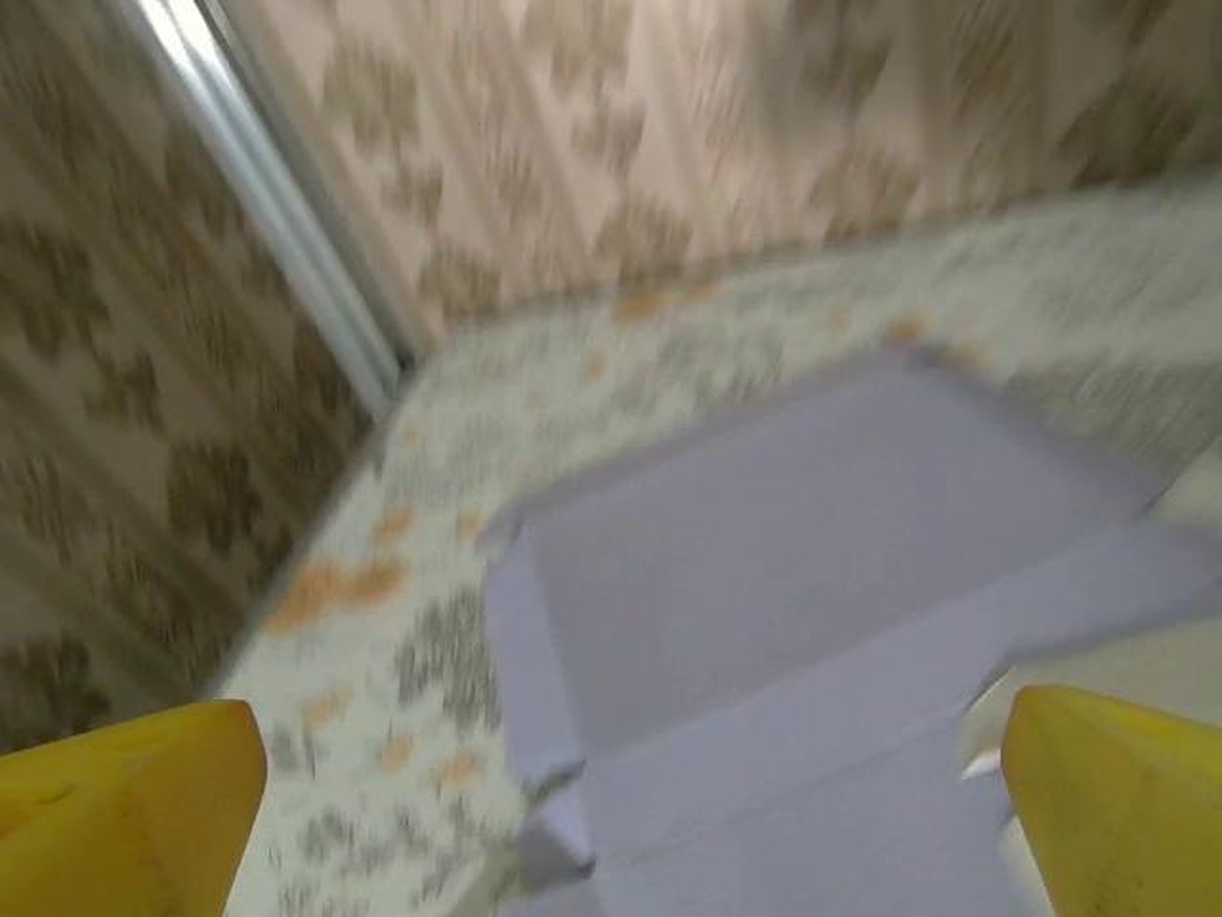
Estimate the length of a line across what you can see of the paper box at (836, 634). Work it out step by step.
Real size ≈ 20.8 cm
Edge pixels: (492, 639), (1099, 631)
Apparent size = √((1099 − 492)² + (639 − 631)²) = 607 px
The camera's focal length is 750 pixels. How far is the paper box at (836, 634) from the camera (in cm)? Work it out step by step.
Depth = focal length × real size / apparent size = 750 × 20.8 / 607 = 25.7 cm
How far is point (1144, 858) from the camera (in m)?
0.07
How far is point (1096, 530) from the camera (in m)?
0.25
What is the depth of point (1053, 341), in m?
0.33
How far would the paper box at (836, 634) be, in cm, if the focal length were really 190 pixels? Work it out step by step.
Depth = focal length × real size / apparent size = 190 × 20.8 / 607 = 6.5 cm
